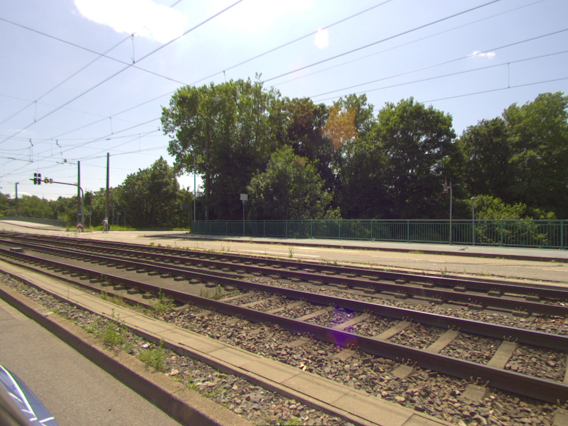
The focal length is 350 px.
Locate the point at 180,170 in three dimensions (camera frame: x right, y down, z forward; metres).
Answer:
(-12.34, -4.91, 42.98)

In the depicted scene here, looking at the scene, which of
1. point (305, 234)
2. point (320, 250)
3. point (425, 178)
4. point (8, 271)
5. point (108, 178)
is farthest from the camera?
point (108, 178)

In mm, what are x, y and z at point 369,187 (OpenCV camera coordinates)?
(10007, -2872, 41086)

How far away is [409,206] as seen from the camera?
36947 mm

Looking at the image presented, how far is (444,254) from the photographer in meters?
14.6

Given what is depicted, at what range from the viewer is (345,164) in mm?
43588

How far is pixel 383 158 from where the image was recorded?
135 feet

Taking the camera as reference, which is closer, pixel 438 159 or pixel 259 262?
pixel 259 262

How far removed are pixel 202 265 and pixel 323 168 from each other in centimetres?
3235

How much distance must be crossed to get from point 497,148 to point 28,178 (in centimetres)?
5527

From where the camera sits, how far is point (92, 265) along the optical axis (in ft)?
36.6

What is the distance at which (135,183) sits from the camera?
2460 inches

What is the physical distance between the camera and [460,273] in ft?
26.6

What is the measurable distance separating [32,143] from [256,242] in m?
18.5

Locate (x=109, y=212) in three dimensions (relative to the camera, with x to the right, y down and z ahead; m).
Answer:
(-30.09, -0.10, 62.62)

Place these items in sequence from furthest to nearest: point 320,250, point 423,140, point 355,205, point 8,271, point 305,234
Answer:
point 355,205 → point 423,140 → point 305,234 → point 320,250 → point 8,271

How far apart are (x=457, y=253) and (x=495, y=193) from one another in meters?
36.4

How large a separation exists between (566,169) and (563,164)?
0.84 metres

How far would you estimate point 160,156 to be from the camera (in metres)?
62.2

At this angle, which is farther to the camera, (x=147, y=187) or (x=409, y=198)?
(x=147, y=187)

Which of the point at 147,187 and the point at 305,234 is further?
the point at 147,187

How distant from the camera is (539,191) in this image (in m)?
40.4

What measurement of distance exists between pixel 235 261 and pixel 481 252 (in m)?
10.3
